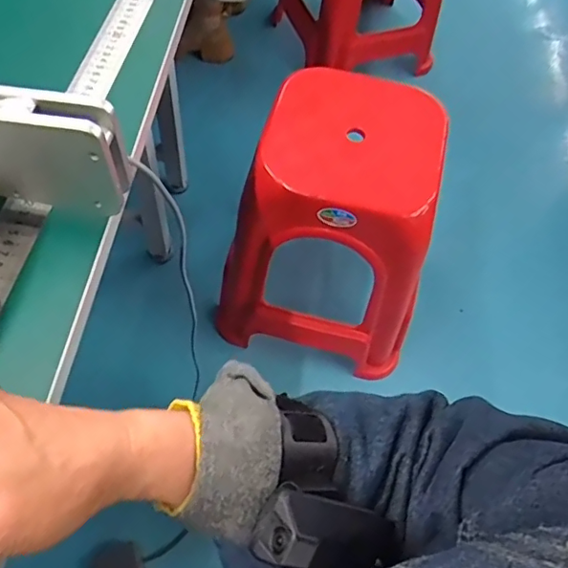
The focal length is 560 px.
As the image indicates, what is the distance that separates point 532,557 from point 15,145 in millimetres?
373

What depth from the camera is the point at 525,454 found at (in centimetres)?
26.9

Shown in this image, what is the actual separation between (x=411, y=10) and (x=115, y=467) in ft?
6.597

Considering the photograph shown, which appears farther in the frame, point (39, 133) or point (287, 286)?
point (287, 286)

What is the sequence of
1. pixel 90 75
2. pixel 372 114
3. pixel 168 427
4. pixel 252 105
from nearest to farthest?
pixel 168 427
pixel 90 75
pixel 372 114
pixel 252 105

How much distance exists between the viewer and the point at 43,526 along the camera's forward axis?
0.213m

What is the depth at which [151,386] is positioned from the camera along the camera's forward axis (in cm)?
144.1

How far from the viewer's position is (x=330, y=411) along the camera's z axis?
1.030ft

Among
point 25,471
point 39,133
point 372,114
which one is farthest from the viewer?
point 372,114

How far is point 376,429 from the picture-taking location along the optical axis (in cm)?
30.9

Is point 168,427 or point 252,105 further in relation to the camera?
point 252,105

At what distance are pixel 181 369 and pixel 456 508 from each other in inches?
48.15

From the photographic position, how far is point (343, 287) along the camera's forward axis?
1.210m

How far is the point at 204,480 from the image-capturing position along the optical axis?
0.841ft

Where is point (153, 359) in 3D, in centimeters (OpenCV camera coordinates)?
(-33.4, 19.2, 142.0)

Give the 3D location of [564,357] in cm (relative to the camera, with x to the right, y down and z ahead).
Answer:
(72.7, 19.0, 143.9)

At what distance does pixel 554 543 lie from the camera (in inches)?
7.86

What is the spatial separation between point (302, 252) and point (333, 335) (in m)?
0.194

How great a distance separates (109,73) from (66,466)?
43.8 centimetres

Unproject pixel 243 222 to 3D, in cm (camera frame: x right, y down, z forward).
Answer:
(-7.1, -10.7, 96.5)

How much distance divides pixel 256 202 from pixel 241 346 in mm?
416

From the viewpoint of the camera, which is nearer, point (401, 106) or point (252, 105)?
point (401, 106)

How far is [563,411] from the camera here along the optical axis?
149.8 centimetres
